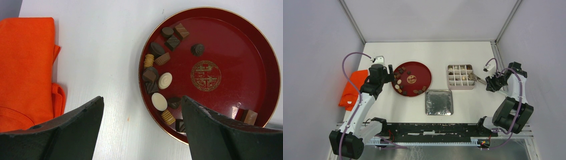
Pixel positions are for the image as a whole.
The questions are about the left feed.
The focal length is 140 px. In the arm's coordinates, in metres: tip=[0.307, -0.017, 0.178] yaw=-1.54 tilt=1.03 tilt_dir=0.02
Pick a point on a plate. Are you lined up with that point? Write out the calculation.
Plate: at (230, 40)
Where the gripper would land, going straight down: (141, 100)
Gap right in the picture ≈ 0.208 m
Gap up in the picture ≈ 0.139 m
Picture right, in the arm's axes = (cos(yaw), sin(yaw)) = (cos(-1.54), sin(-1.54)) = (0.031, -1.000)
Picture up, in the arm's axes = (-sin(yaw), cos(yaw)) = (1.000, 0.031)
Move = gap right × picture right + gap up × picture up = 0.208 × (0.031, -1.000) + 0.139 × (1.000, 0.031) = (0.145, -0.204) m
Goal = tip + move = (0.307, -0.017) + (0.145, -0.204) = (0.452, -0.221) m
Length of the move = √(0.145² + (-0.204)²) = 0.250 m
Lined up (within 0.02 m)? 0.250 ≥ 0.02, so no
